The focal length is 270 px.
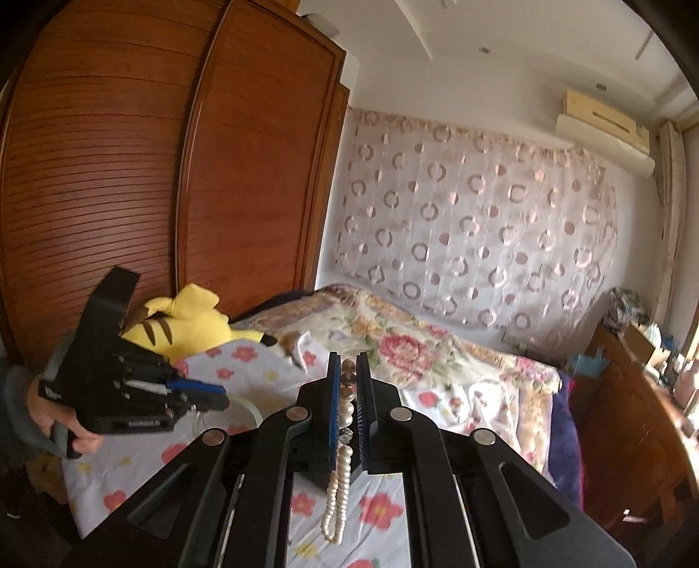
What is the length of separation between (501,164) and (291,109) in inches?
58.59

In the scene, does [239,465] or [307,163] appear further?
[307,163]

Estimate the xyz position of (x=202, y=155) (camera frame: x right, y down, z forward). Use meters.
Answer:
(-0.503, -0.477, 0.736)

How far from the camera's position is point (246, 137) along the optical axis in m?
0.86

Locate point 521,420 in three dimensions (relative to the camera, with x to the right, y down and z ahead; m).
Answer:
(0.639, 0.466, 0.765)

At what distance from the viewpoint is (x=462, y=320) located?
6.544 ft

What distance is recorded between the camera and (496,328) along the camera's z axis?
1866 mm

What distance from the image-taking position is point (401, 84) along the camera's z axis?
1757 millimetres

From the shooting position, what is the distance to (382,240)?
86.29 inches

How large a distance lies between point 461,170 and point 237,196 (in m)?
1.59

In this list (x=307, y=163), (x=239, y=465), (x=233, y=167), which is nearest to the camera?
(x=239, y=465)

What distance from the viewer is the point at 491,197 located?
1666 mm

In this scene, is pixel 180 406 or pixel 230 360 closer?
pixel 180 406

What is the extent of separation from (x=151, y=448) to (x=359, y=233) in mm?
2184

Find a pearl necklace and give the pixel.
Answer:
(336, 498)

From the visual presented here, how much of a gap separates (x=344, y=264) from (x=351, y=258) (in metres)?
0.09

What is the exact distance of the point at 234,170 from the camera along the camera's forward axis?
0.89 meters

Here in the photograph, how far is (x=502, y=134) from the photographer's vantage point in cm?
148.6
